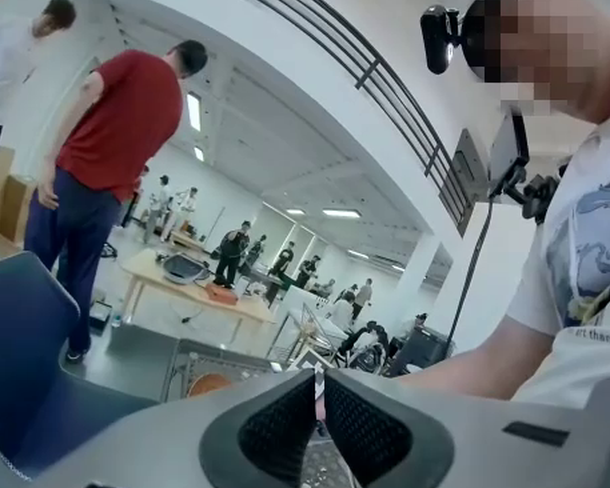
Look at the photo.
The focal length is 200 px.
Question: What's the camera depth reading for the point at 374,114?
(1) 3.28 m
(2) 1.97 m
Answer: (2)

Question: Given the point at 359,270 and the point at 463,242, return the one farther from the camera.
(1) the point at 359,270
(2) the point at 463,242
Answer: (1)

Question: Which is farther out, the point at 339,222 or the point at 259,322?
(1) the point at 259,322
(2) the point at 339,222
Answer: (2)

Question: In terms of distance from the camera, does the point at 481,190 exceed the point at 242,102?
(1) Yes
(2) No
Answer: (1)

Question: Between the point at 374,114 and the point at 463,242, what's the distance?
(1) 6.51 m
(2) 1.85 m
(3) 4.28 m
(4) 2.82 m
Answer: (4)

